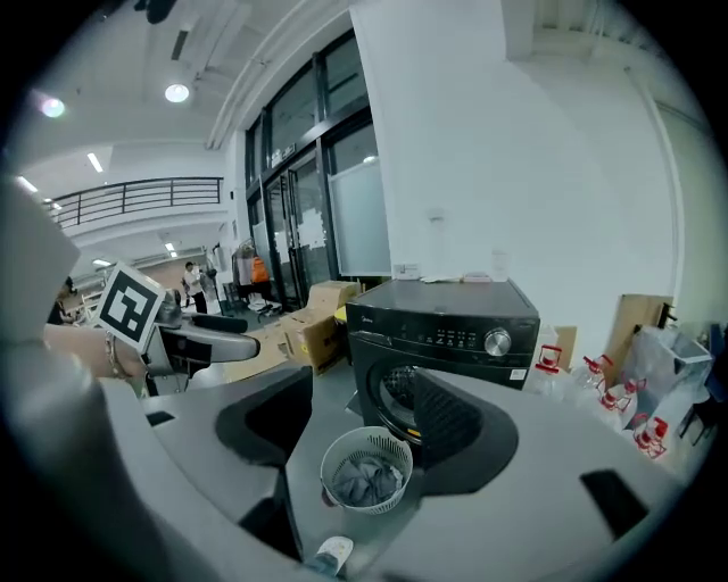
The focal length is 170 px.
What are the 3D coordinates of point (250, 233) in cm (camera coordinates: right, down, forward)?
(-261.5, -127.0, 345.6)

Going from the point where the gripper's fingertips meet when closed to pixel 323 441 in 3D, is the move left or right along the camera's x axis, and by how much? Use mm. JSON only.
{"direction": "left", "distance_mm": 233}

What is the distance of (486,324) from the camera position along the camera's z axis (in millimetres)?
356

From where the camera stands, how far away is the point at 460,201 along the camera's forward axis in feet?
3.166

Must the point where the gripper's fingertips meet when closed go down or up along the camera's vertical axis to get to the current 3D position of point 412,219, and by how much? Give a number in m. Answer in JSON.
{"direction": "up", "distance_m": 0.555}

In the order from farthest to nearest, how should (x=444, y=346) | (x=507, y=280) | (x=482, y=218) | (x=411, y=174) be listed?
(x=411, y=174) → (x=482, y=218) → (x=507, y=280) → (x=444, y=346)

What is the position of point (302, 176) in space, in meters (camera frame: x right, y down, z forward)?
(-0.897, -1.622, 2.155)

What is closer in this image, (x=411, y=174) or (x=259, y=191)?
(x=411, y=174)

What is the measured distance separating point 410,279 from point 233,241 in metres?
4.512

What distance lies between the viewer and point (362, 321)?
58.5cm

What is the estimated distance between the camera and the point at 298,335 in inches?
53.97

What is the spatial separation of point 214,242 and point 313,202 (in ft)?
13.060

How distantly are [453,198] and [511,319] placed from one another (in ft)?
3.185

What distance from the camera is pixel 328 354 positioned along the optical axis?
1495 mm

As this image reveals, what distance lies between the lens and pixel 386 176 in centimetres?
119.4

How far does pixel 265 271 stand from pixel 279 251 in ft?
1.404

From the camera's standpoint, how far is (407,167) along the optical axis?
3.560ft

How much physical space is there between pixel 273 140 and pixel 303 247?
237.7cm

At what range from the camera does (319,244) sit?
2.258 m

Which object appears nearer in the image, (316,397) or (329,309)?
(316,397)

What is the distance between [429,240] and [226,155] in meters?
5.567

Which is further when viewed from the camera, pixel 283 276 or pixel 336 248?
pixel 283 276

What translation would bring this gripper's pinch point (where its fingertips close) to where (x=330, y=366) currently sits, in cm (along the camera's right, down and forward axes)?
(-30.8, 68.5, 141.3)

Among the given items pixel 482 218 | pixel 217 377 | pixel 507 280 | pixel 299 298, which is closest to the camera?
pixel 507 280

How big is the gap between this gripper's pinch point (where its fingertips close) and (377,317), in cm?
43.7

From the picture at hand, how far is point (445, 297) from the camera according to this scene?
54.2 centimetres

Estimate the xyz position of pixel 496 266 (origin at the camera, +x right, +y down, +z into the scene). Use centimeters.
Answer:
(57.6, -9.5, 63.6)
